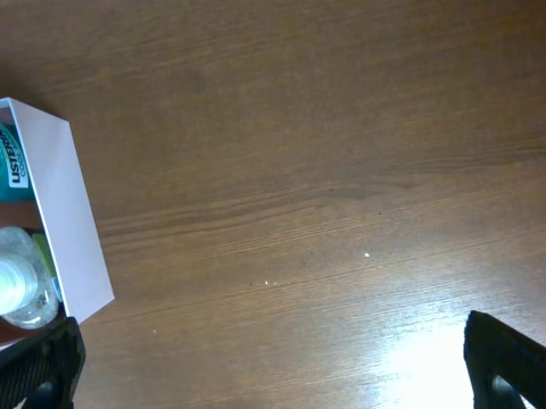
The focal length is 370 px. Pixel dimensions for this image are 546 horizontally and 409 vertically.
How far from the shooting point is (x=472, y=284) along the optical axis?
39.8 cm

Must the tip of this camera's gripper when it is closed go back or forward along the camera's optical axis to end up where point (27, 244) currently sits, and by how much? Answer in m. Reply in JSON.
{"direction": "forward", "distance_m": 0.180}

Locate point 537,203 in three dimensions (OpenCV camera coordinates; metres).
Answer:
(0.281, -0.001, 0.399)

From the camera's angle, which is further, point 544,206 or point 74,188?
point 544,206

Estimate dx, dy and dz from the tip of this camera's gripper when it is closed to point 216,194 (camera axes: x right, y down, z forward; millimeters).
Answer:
(-55, -45, 287)

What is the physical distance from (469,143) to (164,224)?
0.331 metres

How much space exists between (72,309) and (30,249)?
5.8cm

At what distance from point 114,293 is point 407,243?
1.024 ft

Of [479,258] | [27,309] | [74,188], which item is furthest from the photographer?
[479,258]

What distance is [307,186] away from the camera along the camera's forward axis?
1.267ft

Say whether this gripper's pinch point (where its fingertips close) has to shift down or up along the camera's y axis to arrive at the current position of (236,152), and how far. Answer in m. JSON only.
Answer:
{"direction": "up", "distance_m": 0.088}

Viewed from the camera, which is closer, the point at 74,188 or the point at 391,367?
the point at 74,188

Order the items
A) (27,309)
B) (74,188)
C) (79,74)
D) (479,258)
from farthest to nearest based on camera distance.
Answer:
(479,258)
(79,74)
(74,188)
(27,309)

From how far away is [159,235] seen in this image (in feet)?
1.244

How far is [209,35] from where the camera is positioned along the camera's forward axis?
37.8 centimetres

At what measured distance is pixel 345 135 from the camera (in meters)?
0.387

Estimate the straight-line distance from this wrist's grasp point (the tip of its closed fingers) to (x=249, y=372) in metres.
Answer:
0.326

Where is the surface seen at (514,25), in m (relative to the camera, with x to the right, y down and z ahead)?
(0.255, -0.189, 0.395)

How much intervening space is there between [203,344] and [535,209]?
0.380 meters

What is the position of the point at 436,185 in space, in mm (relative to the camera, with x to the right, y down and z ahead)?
(171, -20, 393)

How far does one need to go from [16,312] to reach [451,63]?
46.2cm

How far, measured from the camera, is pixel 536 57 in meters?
0.397

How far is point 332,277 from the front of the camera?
1.278 ft

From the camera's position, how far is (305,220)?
387 mm

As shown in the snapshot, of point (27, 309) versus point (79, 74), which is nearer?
point (27, 309)

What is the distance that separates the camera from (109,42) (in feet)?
1.224

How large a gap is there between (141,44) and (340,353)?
1.262 feet
